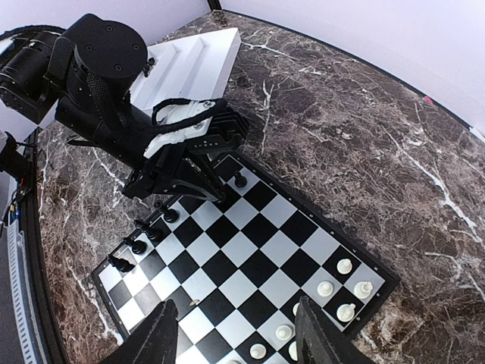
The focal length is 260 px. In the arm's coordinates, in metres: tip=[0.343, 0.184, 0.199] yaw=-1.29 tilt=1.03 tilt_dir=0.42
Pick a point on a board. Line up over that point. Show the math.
Board: pixel (238, 259)
Where the gripper would land: (276, 323)
Error right in the image ≈ -0.039 m
Error up in the image ≈ 0.073 m
Image right, in the arm's axes = (cos(yaw), sin(yaw)) = (cos(-1.29), sin(-1.29)) = (0.277, -0.961)
Image up, in the arm's axes = (-sin(yaw), cos(yaw)) = (0.961, 0.277)
Move = error right × image right + error up × image up = -0.039 × (0.277, -0.961) + 0.073 × (0.961, 0.277) = (0.059, 0.058) m
Target = tip + move = (0.343, 0.184) + (0.059, 0.058) = (0.402, 0.242) m
Length of the move = √(0.059² + 0.058²) = 0.083 m
Lined up already (within 0.02 m)? 0.083 ≥ 0.02, so no
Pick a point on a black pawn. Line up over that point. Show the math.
Black pawn: pixel (123, 265)
Where the gripper would land: (276, 323)
Error right in the image ≈ -0.192 m
Error up in the image ≈ 0.068 m
Image right, in the arm's axes = (cos(yaw), sin(yaw)) = (cos(-1.29), sin(-1.29)) = (0.277, -0.961)
Image up, in the arm's axes = (-sin(yaw), cos(yaw)) = (0.961, 0.277)
Move = error right × image right + error up × image up = -0.192 × (0.277, -0.961) + 0.068 × (0.961, 0.277) = (0.012, 0.203) m
Target = tip + move = (0.343, 0.184) + (0.012, 0.203) = (0.355, 0.387) m
Length of the move = √(0.012² + 0.203²) = 0.203 m
Lined up already (within 0.02 m)? 0.203 ≥ 0.02, so no
